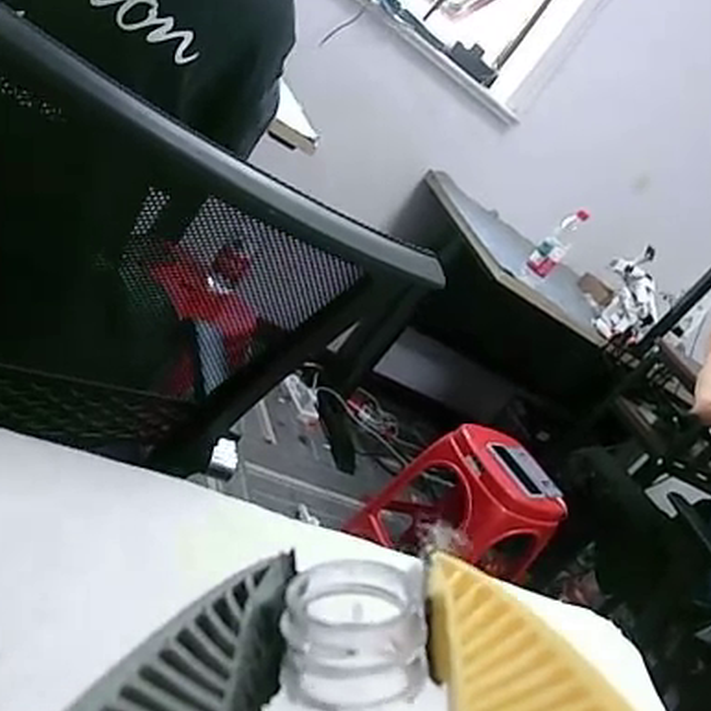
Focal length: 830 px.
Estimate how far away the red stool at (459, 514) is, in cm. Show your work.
Actual size ≈ 36.2 cm
Edges: (409, 464), (522, 577)
Size in pixels = sqrt((522 - 409)^2 + (577 - 464)^2) = 160 px
Depth = focal length * actual size / size in pixels = 830 * 36.2 / 160 = 187.8 cm
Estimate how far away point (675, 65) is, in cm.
231.3
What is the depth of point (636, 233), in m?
2.58
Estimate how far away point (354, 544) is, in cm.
62.5
